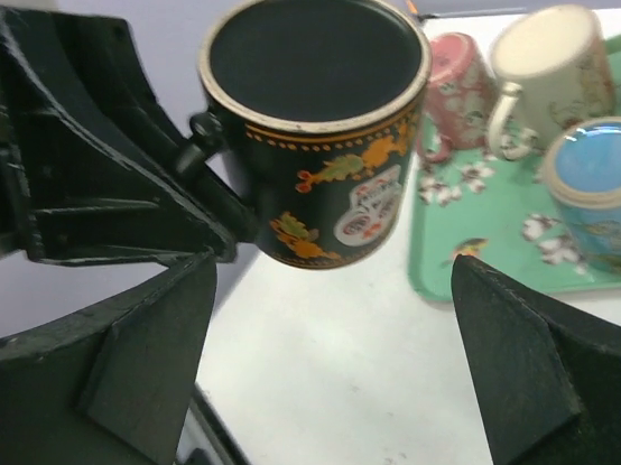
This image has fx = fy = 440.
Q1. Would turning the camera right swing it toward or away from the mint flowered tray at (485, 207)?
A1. toward

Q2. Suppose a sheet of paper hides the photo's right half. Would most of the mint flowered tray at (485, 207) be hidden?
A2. yes

